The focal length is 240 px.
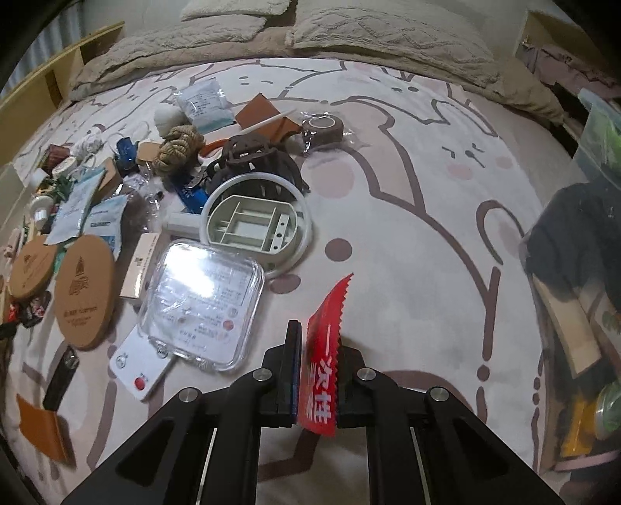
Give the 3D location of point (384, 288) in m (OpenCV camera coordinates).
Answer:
(0.051, 0.014, 0.163)

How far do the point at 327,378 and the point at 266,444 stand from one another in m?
0.079

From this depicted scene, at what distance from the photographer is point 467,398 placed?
12.3 centimetres

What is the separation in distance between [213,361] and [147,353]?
0.167 feet

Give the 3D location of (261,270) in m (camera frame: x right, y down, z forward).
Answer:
(-0.034, 0.002, 0.155)

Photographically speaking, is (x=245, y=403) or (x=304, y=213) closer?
(x=245, y=403)

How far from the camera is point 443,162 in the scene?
246 mm

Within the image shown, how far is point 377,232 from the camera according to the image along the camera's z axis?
187mm

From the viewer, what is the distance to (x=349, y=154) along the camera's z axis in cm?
23.9

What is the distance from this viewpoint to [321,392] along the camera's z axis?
74mm

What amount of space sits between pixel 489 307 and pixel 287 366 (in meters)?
0.173

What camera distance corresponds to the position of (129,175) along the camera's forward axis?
20.4 centimetres

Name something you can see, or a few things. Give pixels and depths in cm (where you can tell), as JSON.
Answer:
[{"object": "thin red packet", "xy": [322, 357]}, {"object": "clear bin", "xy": [575, 295]}, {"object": "bed", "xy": [408, 218], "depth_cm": 19.7}]

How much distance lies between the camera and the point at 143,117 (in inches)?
11.18

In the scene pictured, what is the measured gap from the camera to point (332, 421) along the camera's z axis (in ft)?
0.210

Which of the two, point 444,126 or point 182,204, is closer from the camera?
point 182,204

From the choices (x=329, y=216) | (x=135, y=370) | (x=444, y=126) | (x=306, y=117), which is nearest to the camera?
(x=135, y=370)

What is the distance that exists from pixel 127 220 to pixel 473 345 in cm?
28.8
